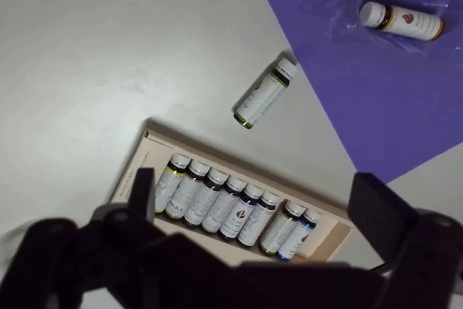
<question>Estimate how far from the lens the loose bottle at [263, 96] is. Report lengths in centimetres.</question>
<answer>37.3 centimetres</answer>
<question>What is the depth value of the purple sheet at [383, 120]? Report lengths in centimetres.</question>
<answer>42.2 centimetres</answer>
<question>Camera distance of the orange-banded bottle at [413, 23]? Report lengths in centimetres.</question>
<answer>35.0 centimetres</answer>
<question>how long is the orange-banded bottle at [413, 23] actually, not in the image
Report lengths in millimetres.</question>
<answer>83 millimetres</answer>
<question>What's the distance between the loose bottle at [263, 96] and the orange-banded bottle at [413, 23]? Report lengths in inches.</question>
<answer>6.1 inches</answer>
